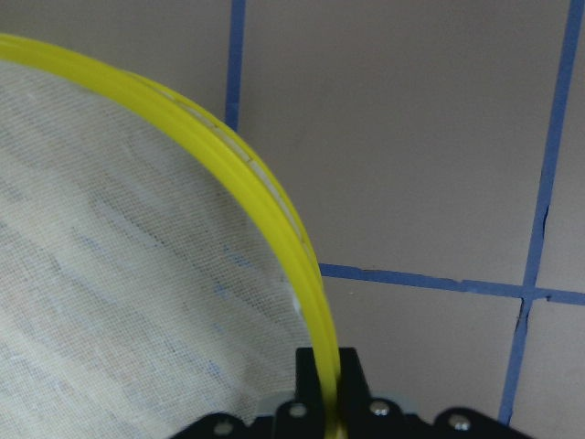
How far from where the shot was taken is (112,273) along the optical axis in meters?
0.16

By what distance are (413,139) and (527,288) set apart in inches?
5.67

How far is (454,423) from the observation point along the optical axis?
10.4 centimetres

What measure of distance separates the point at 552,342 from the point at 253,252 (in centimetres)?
28.9

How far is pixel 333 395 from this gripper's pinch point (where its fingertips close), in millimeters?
26

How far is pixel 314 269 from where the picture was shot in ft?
0.45

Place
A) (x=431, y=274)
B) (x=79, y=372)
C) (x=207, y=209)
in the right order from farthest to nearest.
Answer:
(x=431, y=274), (x=79, y=372), (x=207, y=209)

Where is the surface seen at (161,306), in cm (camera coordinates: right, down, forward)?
(-5.3, 3.5, 16.4)

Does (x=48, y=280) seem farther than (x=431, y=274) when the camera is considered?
No

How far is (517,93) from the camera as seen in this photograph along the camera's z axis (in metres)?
0.30

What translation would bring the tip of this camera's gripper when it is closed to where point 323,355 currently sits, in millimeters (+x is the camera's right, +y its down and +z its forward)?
(-3, -17, -28)

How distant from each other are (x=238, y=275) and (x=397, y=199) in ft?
0.62

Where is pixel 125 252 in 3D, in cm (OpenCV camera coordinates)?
(-6.5, 1.4, 16.0)

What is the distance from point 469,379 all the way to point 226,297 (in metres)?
0.26

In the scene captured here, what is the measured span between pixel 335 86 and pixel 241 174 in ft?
0.68

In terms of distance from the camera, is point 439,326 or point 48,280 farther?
point 439,326

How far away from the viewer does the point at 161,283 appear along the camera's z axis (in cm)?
16.3

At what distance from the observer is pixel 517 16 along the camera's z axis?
292 mm

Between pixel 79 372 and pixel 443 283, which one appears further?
pixel 443 283

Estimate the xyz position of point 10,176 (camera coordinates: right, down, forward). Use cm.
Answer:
(-10.4, -1.5, 15.3)

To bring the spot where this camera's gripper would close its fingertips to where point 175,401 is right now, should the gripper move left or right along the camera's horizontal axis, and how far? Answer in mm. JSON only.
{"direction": "left", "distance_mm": 60}

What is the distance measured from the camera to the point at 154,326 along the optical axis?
0.17 metres

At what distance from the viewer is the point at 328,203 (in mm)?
320

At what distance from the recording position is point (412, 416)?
11.5 centimetres

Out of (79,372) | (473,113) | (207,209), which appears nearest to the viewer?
(207,209)

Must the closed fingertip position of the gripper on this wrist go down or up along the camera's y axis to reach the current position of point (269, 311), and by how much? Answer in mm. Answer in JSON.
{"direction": "up", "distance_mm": 25}

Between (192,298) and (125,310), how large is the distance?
2.7 cm
